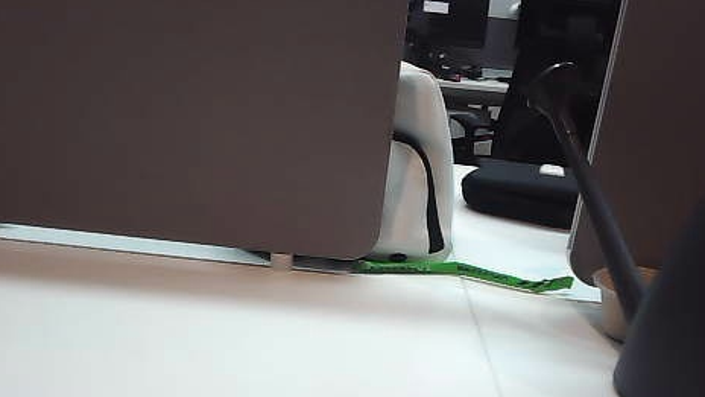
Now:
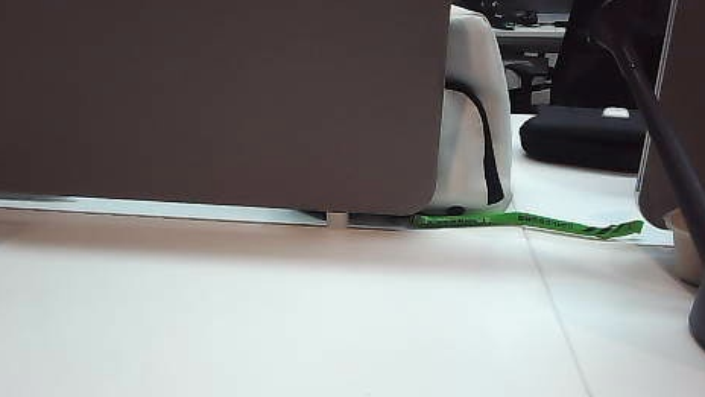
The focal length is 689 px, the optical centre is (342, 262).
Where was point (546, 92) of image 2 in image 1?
[487, 143]
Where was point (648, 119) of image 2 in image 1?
[580, 182]
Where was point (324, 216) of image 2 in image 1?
[268, 257]
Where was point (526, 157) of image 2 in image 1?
[466, 208]
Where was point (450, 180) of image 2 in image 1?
[393, 227]
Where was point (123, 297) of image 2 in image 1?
[59, 331]
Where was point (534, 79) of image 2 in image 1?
[476, 131]
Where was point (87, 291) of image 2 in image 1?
[21, 323]
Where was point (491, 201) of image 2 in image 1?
[432, 250]
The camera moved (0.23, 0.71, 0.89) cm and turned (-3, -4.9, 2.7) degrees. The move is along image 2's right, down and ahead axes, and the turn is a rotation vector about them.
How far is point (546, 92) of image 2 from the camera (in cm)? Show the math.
In image 1: (487, 143)
Lens distortion: small
With the camera's turn undone = (487, 143) rotated by (3, 4.9, -2.7) degrees = (545, 94)
Parallax in y = 94 - 92 = 2 px, too small to triangulate
Estimated depth ≈ 349.4 cm
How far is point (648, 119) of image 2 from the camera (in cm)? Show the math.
In image 1: (580, 182)
Lens distortion: small
With the camera's turn undone = (580, 182) rotated by (3, 4.9, -2.7) degrees = (645, 129)
Parallax in y = 129 - 119 = 10 px
Pixels from centre = 129 - 262 = -133 px
Depth = (focal length · move down - pixels from centre · move ahead) / parallax = (689 · 0.71 - (-133) · 0.89) / 10 = (489.19 - (-118.37)) / 10 = 607.56 / 10 = 60.8 cm
